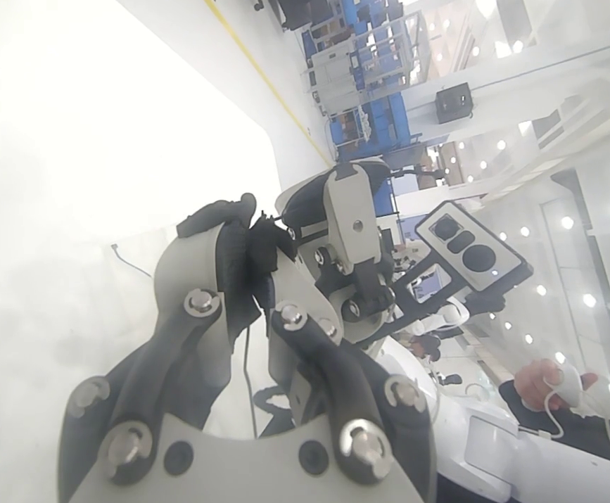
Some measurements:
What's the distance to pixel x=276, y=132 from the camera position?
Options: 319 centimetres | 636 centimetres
319 centimetres

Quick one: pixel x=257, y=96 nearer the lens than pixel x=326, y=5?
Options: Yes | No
Yes

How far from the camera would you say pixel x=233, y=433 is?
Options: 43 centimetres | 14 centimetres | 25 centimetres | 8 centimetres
43 centimetres

